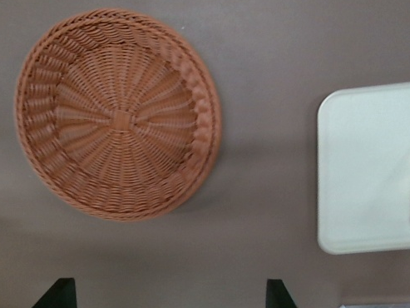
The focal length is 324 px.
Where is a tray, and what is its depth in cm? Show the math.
Pixel: (362, 167)
Opposite edges: (389, 85), (389, 249)
Size in pixels = 249 - 85 = 164 px
Actual size ≈ 27.0 cm
Depth = focal length × actual size / size in pixels = 324 × 27.0 / 164 = 53.3 cm
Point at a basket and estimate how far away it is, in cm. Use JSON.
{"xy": [119, 112], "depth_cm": 48.2}
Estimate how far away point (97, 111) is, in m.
0.48
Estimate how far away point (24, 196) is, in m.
0.55
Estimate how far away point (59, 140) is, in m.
0.50
